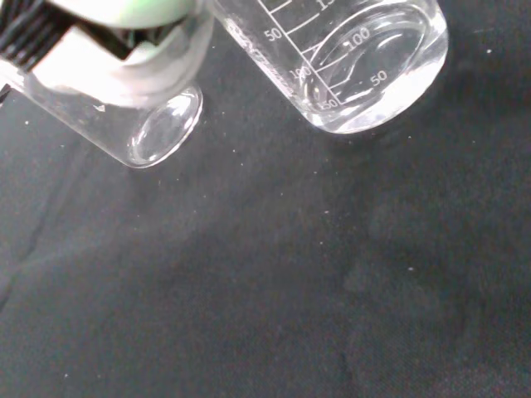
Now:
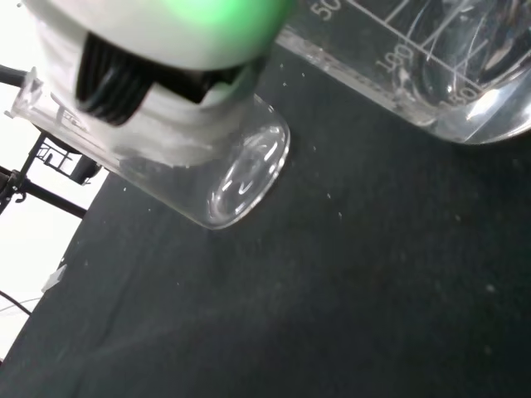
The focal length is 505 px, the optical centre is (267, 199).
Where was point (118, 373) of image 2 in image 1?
[50, 278]
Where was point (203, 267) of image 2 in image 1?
[127, 197]
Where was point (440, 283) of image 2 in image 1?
[301, 209]
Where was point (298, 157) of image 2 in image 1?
[209, 118]
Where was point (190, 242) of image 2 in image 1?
[112, 177]
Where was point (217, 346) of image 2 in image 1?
[145, 253]
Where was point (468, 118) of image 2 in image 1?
[326, 113]
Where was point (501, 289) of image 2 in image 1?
[332, 213]
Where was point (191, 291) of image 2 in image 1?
[117, 215]
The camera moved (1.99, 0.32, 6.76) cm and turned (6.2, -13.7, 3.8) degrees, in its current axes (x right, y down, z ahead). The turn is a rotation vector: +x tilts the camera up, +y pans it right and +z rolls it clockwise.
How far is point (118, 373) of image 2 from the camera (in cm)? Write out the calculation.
Same point in image 1: (50, 278)
Lens distortion: small
With the camera's turn undone = (50, 278) rotated by (-6.2, 13.7, -3.8) degrees = (186, 338)
Parallax in x = 186 - 118 = 68 px
Pixels from centre = 186 - 267 = -81 px
Depth = (focal length * move right - pixels from centre * move ahead) / parallax = (505 * 1.99 - (-81) * 6.76) / 68 = (1004.95 - (-547.56)) / 68 = 1552.51 / 68 = 22.8 cm
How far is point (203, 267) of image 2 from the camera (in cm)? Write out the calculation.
Same point in image 1: (127, 197)
Lens distortion: small
With the camera's turn undone = (127, 197) rotated by (-6.2, 13.7, -3.8) degrees = (253, 256)
Parallax in x = 253 - 203 = 50 px
Pixels from centre = 253 - 267 = -14 px
Depth = (focal length * move right - pixels from centre * move ahead) / parallax = (505 * 1.99 - (-14) * 6.76) / 50 = (1004.95 - (-94.64)) / 50 = 1099.59 / 50 = 22.0 cm
